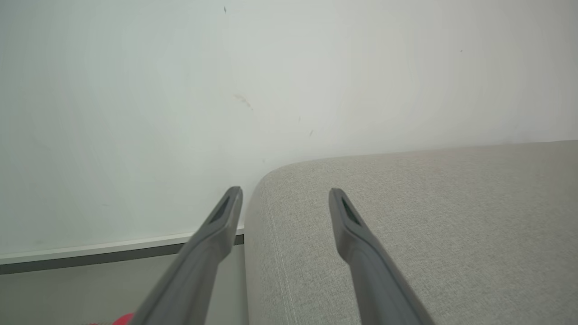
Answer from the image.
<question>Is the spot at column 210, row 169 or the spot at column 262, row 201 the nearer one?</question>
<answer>the spot at column 262, row 201</answer>
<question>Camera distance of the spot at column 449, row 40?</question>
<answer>about 49.3 centimetres</answer>
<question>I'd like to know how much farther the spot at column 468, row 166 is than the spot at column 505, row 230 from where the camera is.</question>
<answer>about 12.7 centimetres</answer>
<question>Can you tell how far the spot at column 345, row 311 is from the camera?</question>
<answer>about 19.0 centimetres</answer>
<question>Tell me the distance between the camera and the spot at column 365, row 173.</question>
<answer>about 36.2 centimetres</answer>
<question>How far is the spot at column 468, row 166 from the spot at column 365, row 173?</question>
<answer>about 18.2 centimetres</answer>
